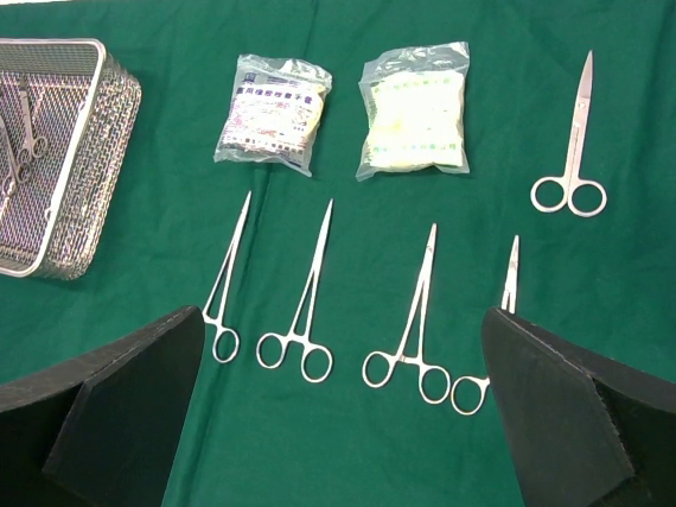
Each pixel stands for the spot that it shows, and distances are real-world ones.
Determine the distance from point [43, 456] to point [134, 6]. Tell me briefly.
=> ~0.618 metres
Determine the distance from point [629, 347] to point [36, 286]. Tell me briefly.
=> ~0.581 metres
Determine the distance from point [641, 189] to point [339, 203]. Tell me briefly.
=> ~0.234 metres
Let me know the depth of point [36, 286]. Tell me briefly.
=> Approximately 0.525 metres.
